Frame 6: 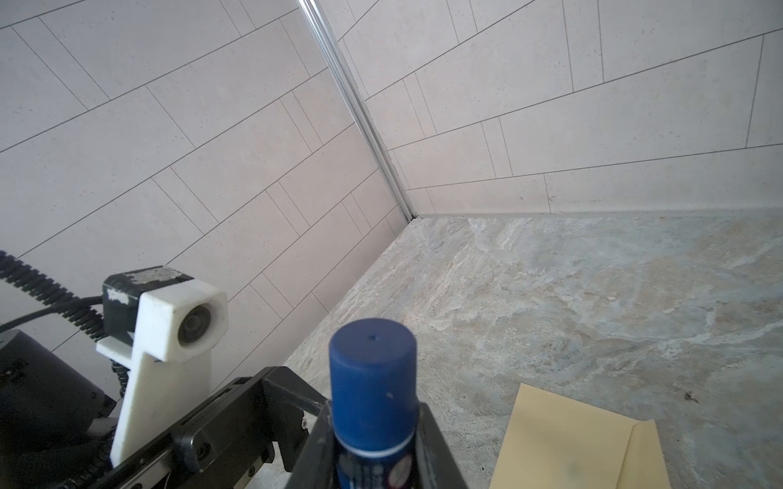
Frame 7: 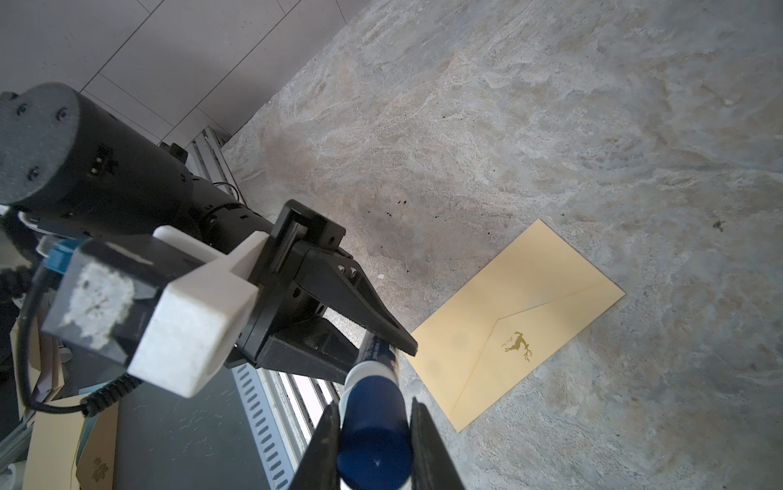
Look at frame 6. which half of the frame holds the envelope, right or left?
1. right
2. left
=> 1
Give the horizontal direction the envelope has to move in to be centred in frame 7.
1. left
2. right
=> 1
